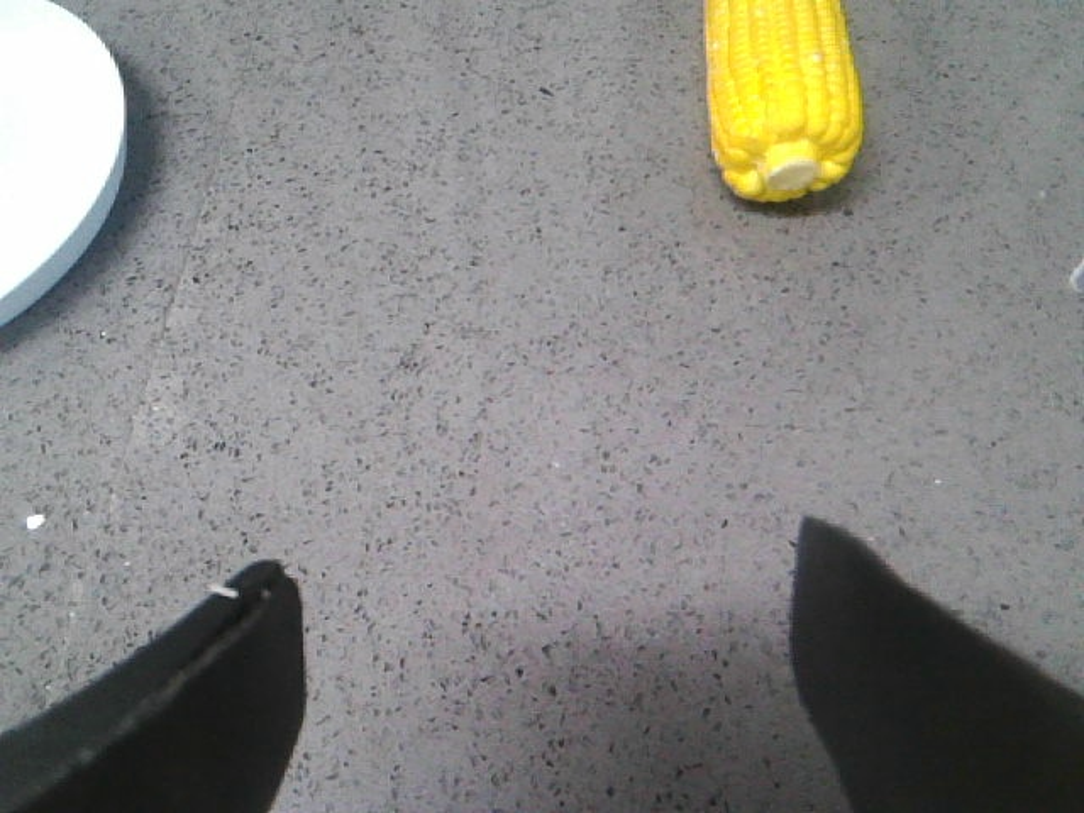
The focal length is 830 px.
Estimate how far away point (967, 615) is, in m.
0.238
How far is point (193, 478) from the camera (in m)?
0.257
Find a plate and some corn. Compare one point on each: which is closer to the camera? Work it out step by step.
Plate: at (61, 92), depth: about 32.8 cm
Corn: at (785, 94), depth: about 27.5 cm
Depths: 27.5 < 32.8
Answer: corn
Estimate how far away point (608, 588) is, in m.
0.241
